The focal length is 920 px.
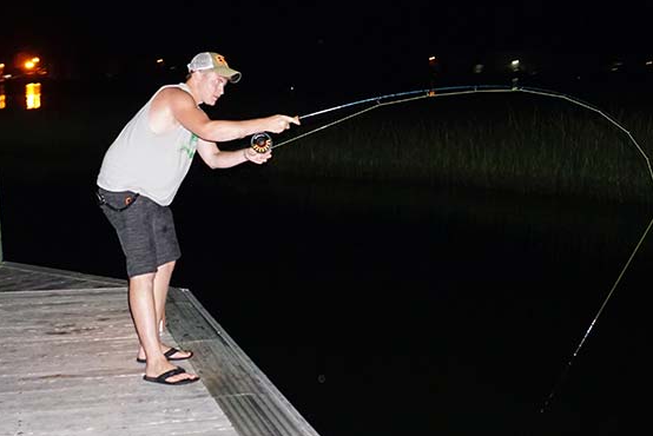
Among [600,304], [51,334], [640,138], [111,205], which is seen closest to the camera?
[111,205]

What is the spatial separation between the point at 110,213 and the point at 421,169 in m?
11.8

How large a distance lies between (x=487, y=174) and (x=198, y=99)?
37.0 ft

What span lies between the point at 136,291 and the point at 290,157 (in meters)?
13.5

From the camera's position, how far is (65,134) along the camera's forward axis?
78.8ft

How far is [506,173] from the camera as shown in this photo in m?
14.8

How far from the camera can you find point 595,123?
50.9 feet

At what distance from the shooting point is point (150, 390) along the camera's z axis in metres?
4.53

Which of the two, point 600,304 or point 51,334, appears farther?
point 600,304

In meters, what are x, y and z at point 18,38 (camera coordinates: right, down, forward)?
(-17.25, -10.15, 53.56)

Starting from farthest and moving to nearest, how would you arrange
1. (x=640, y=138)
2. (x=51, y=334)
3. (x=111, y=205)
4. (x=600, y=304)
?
(x=640, y=138)
(x=600, y=304)
(x=51, y=334)
(x=111, y=205)

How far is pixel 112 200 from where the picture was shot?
4.39 meters

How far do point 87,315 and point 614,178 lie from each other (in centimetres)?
949

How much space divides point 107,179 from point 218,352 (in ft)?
4.17

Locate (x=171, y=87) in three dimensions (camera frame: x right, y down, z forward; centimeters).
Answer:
(-68, -58, 417)

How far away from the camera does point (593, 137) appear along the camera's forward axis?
46.2 ft

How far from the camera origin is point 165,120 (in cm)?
418

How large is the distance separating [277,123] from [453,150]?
38.4 feet

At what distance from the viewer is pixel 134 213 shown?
4.39 m

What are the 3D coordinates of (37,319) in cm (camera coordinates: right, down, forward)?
(-173, 61, 578)

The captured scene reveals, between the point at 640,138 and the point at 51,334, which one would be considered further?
the point at 640,138

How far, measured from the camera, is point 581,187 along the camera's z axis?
45.5 ft
